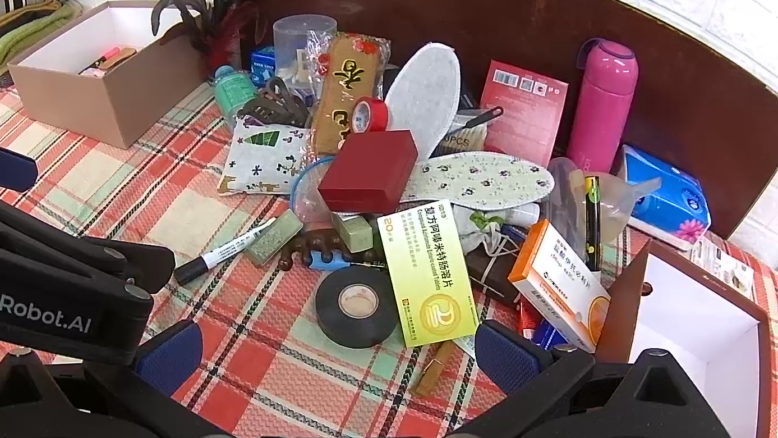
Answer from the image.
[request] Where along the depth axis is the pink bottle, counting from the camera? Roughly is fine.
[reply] Somewhere near 15 inches.
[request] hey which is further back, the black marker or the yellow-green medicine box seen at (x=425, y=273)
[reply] I'd go with the black marker.
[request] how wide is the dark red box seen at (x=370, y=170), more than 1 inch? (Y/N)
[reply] Y
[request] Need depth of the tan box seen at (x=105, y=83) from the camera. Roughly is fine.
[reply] I'd estimate 18 inches.
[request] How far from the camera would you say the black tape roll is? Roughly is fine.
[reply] 15 inches.
